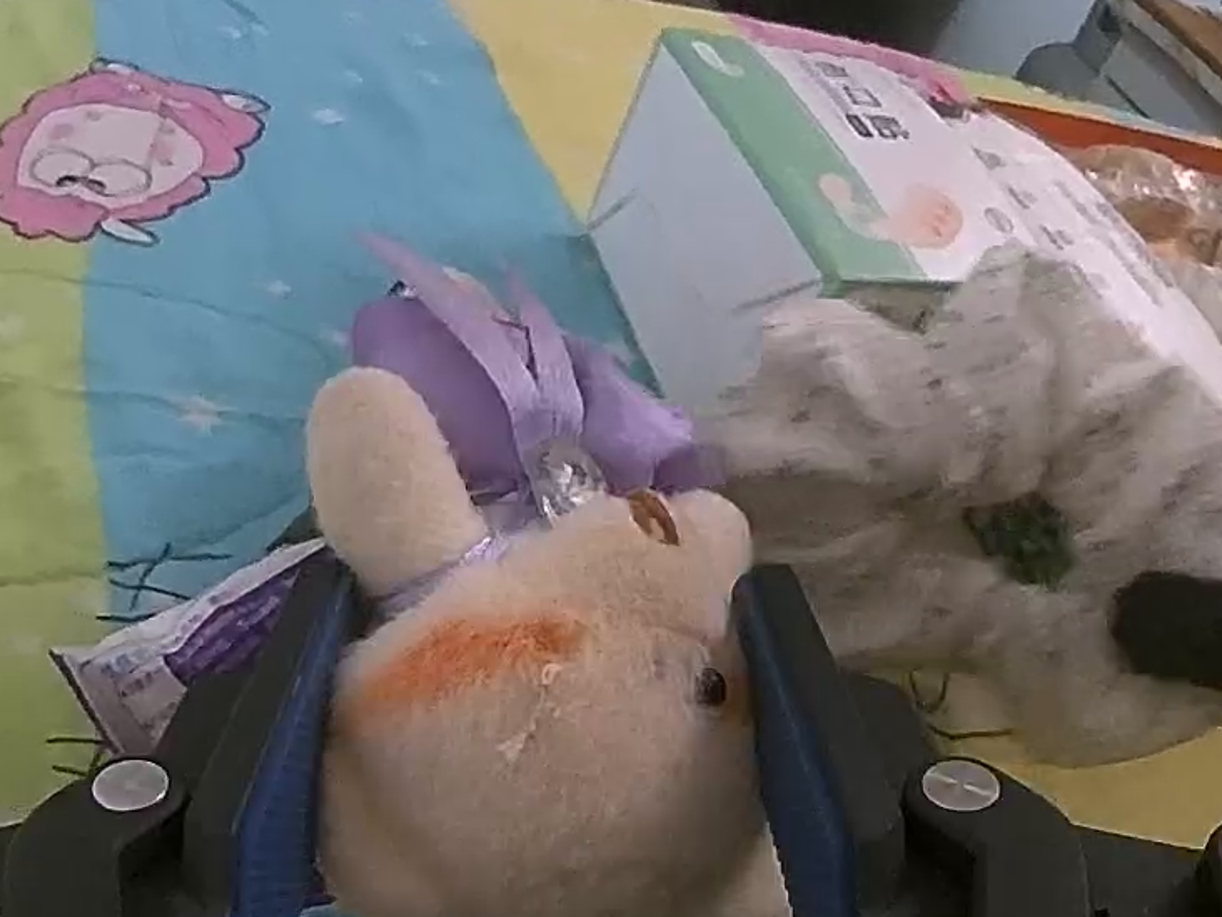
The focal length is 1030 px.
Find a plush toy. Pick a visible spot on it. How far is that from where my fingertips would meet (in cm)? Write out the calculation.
Where the fingertips would meet: at (555, 588), depth ≈ 13.1 cm
Plush toy: at (543, 710), depth ≈ 9.1 cm
Forward = object depth − fingertip depth = 9.1 − 13.1 = -4.0 cm
Right of the fingertips ≈ -0.1 cm
Down from the fingertips ≈ 0.2 cm
Straight-line distance = √(forward² + right² + down²) = √((-4.0)² + (-0.1)² + 0.2²) = 4.0 cm
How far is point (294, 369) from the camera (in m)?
0.215
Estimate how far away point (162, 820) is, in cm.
7.2
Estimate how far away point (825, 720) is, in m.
0.088
